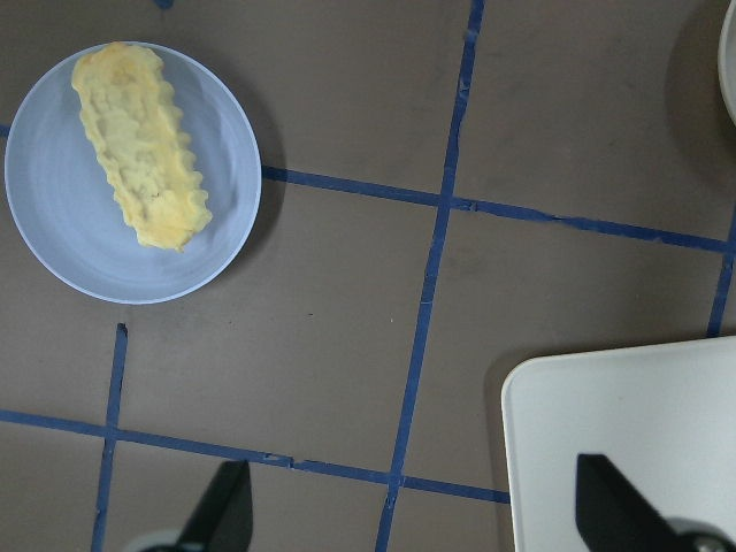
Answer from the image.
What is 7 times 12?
84

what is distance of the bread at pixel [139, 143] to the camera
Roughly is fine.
~39 cm.

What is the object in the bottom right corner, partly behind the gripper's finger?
A white tray or board with rounded corners

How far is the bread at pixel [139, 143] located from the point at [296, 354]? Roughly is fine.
~20 cm.

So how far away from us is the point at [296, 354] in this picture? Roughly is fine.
~45 cm.

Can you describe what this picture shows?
A robot gripper is above a brown surface marked with a grid of blue tape, with a yellow wavy-edged item on a light blue round dish, a white tray at the lower right, and the edge of another white item at the upper right.

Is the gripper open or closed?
The gripper is open.

